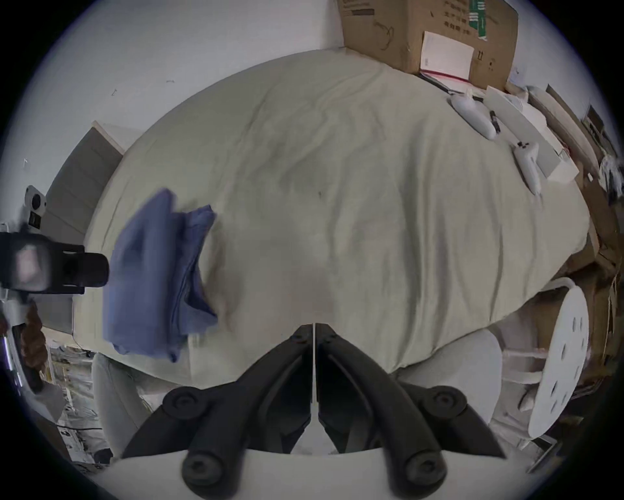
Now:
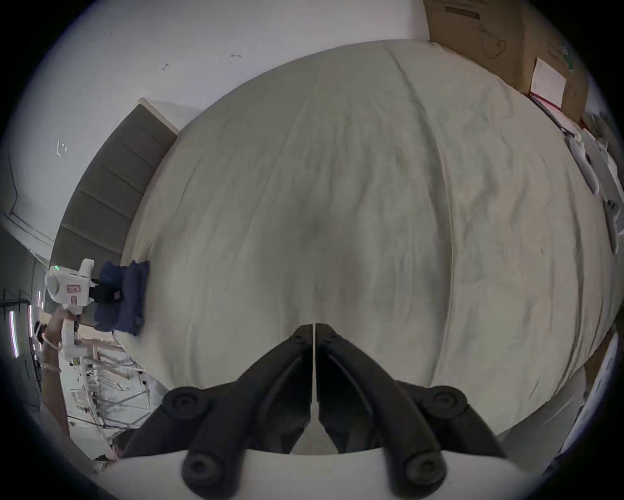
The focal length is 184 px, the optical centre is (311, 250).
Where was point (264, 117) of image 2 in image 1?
[168, 142]
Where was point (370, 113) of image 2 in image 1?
[220, 129]
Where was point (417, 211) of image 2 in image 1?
[207, 191]
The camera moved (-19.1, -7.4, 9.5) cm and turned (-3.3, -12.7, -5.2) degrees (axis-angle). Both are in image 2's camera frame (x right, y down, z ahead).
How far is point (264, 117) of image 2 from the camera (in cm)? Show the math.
Same point in image 1: (168, 142)
Lens distortion: too large to triangulate
Depth ≈ 33.5 cm
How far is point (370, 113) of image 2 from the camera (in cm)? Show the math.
Same point in image 1: (220, 129)
Lens distortion: too large to triangulate
Depth ≈ 22.7 cm
